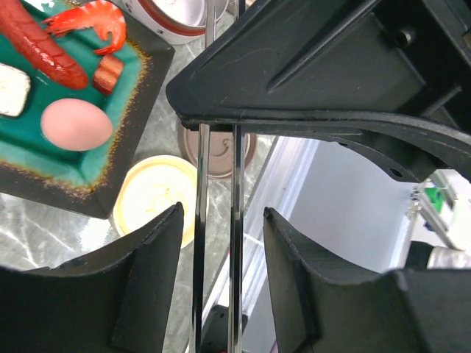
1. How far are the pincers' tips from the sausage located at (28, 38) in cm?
22.9
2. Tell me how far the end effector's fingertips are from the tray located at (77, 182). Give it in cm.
20.1
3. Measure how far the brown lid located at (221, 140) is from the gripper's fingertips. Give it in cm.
25.6
